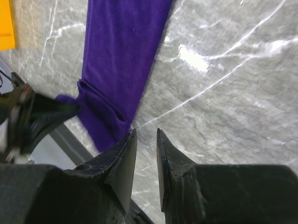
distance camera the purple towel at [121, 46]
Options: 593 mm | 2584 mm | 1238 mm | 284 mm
284 mm

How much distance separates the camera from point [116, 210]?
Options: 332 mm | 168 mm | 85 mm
85 mm

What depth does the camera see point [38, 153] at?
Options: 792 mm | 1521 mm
792 mm

